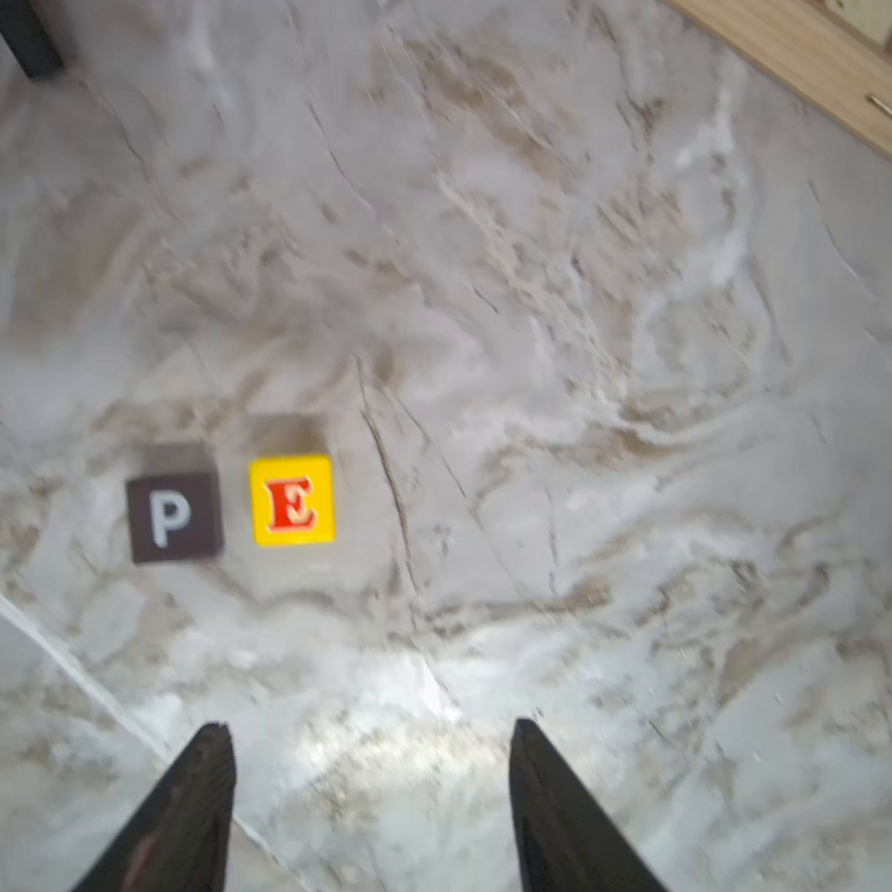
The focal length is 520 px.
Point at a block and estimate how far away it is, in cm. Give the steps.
Pixel: (293, 513)
Edges: (289, 457), (295, 544)
Span in the image = sqrt((295 - 289)^2 + (544 - 457)^2) = 87 px
Actual span: about 2.9 cm
Depth = focal length * actual span / span in the image = 520 * 2.9 / 87 = 17.3 cm
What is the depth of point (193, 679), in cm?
20.2
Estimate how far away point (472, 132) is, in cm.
19.6
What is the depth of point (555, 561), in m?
0.212
